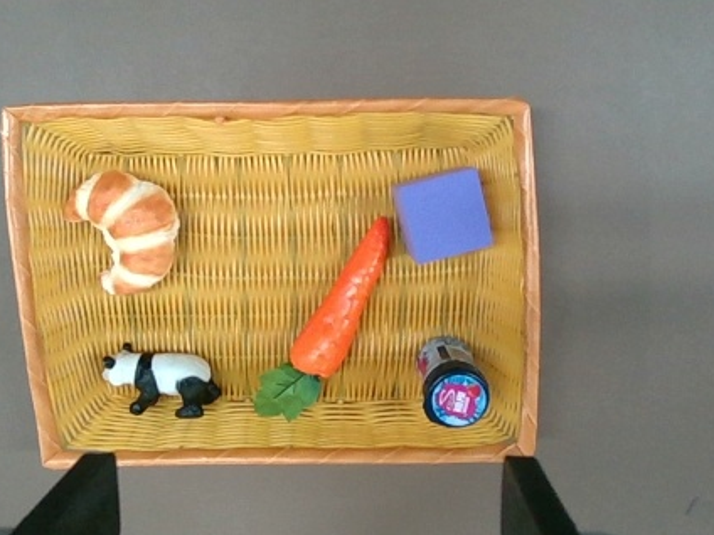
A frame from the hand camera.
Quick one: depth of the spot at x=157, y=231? about 50.7 centimetres
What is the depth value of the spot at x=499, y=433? about 53.2 centimetres
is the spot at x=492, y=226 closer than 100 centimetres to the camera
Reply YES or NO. YES
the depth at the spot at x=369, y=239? about 52.9 centimetres
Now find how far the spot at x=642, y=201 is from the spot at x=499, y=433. about 23.1 centimetres
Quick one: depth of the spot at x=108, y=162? about 53.5 centimetres
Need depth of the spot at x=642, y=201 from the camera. about 55.6 centimetres
